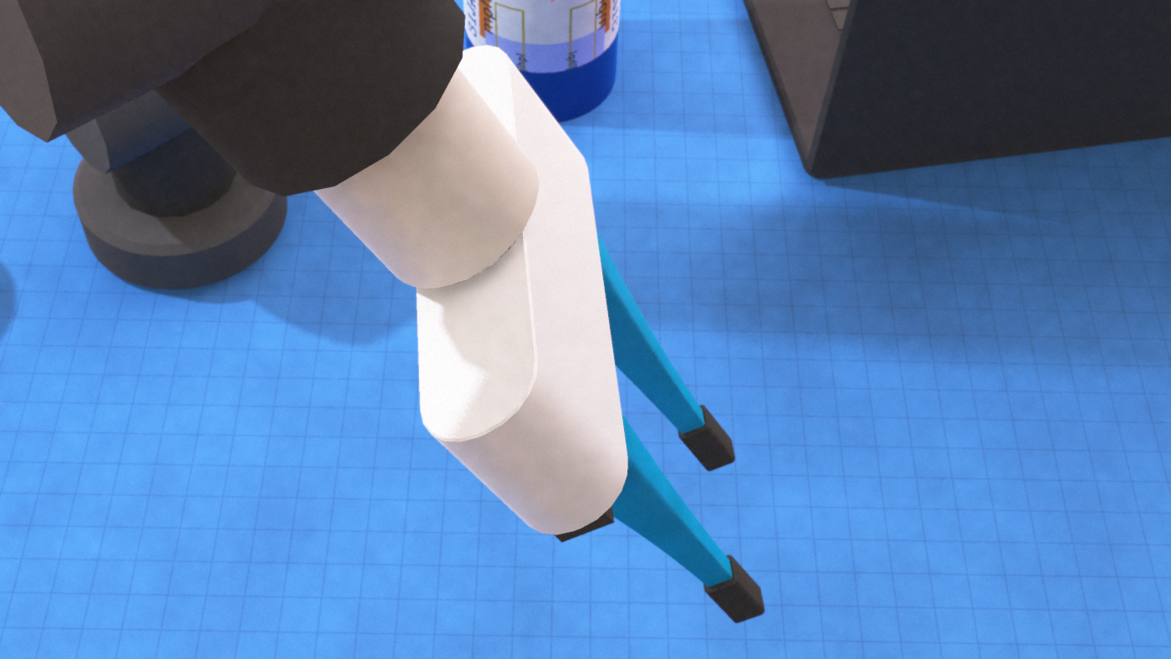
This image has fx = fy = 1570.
what is distance of the spot at (623, 0) to the camera
I need it in millimeters. Tell me briefly.
I'd estimate 969 millimetres.
Which lies at the greater depth: the spot at (749, 620) or the spot at (928, 308)? Tell me briefly.
The spot at (928, 308) is farther.
depth of the spot at (38, 384)
I need it in millimeters. Tell me briefly.
784 millimetres, roughly.
Distance between the spot at (228, 192) and the spot at (623, 0) please
I need it in millimeters. Tell me briefly.
Roughly 289 millimetres in a straight line.
camera to the spot at (1158, 343) distance pls
I need it in millimeters. Tell me briefly.
It's roughly 815 millimetres from the lens.
Depth estimate for the spot at (113, 124), please. I need it in millimeters. Tell me briefly.
Close to 721 millimetres.
Camera distance of the spot at (228, 192) in millimeters? Tell me briefly.
Maybe 818 millimetres.
